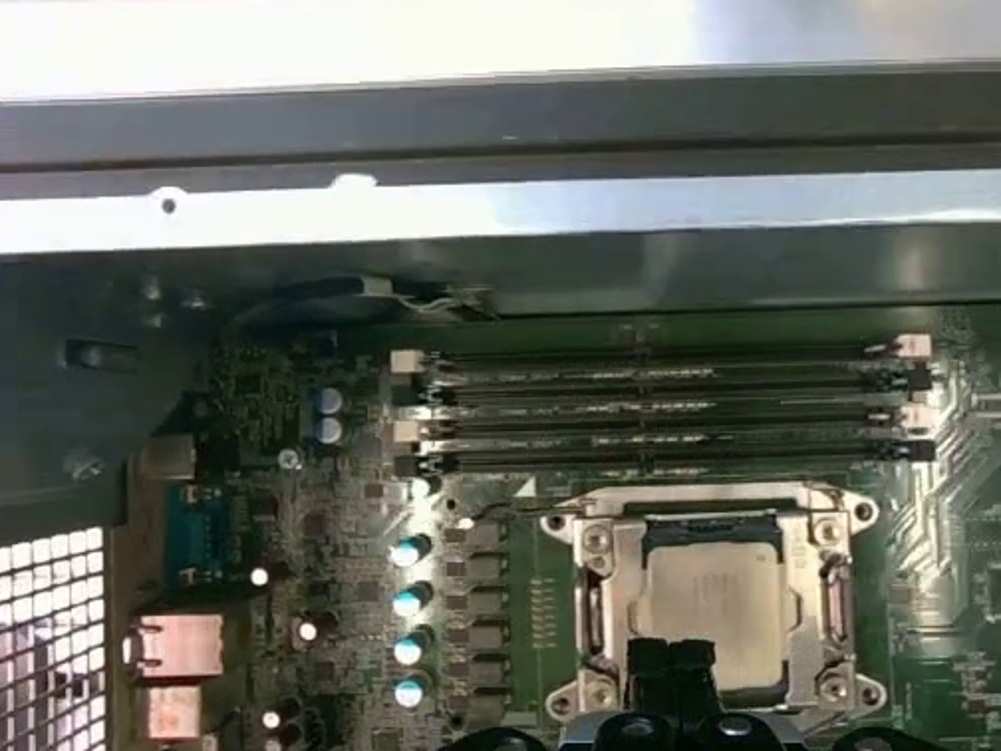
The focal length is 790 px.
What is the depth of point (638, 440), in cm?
24.2
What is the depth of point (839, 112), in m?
0.095
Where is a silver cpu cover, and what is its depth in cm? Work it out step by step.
Pixel: (733, 565)
Endpoints: (576, 610), (850, 604)
Span in pixels = sqrt((850 - 576)^2 + (610 - 604)^2) = 274 px
Real span ≈ 8.2 cm
Distance from the camera = focal length * real span / span in pixels = 790 * 8.2 / 274 = 23.6 cm
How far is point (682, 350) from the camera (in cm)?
24.3
